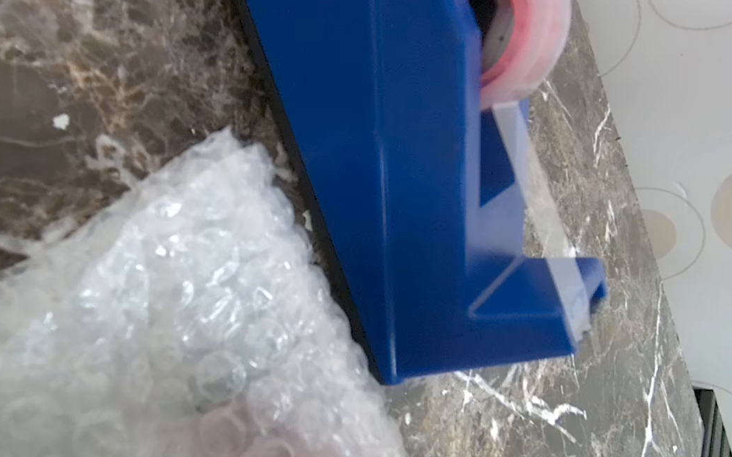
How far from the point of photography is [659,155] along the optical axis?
577 millimetres

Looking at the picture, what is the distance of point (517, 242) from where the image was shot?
0.178 meters

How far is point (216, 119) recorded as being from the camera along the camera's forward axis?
0.478ft

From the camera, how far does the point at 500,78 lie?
143 millimetres

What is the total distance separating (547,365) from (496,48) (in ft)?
0.685

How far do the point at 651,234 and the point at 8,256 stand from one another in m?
0.638

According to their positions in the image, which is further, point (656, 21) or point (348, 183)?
point (656, 21)

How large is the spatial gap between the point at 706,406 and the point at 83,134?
0.685 meters

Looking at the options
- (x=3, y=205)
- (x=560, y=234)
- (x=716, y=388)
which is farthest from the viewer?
(x=716, y=388)

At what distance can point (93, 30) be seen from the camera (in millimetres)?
118

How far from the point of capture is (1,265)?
9.0 cm

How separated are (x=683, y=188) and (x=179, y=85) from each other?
0.576 meters

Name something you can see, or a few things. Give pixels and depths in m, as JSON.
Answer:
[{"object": "pink-cored tape roll", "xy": [517, 22], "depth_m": 0.139}, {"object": "blue tape dispenser", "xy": [385, 129], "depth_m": 0.145}]

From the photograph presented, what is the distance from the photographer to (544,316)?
14.3cm

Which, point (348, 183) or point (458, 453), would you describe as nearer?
point (348, 183)

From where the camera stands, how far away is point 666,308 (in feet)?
1.744

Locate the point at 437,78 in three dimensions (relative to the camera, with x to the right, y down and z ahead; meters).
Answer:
(0.017, -0.037, 0.135)

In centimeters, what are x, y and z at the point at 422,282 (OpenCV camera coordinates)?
(1.6, 1.7, 15.5)
